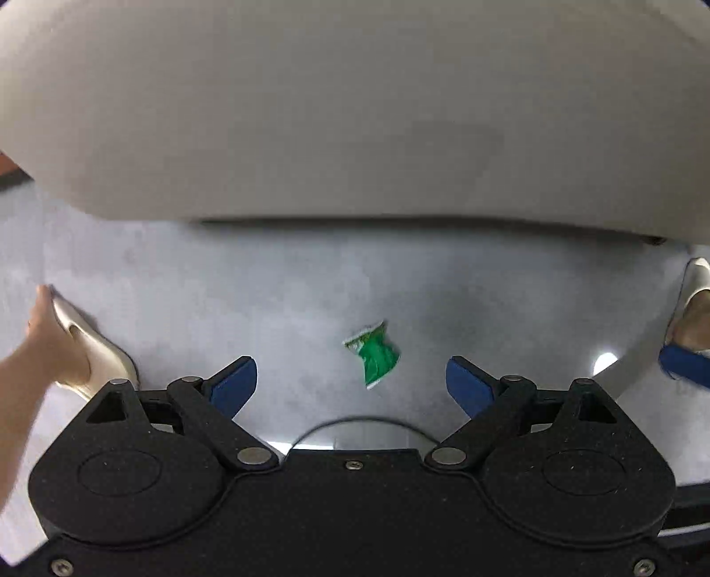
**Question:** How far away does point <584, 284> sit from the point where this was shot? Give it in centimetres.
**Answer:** 29.6

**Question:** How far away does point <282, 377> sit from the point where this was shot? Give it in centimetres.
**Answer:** 33.8

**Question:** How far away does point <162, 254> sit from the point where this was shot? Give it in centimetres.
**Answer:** 34.5

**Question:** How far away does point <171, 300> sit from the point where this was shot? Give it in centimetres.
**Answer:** 34.7

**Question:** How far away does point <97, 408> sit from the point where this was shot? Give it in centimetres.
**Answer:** 6.7

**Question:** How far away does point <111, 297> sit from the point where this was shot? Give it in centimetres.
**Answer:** 35.7

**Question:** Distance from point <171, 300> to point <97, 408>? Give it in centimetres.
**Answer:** 31.5

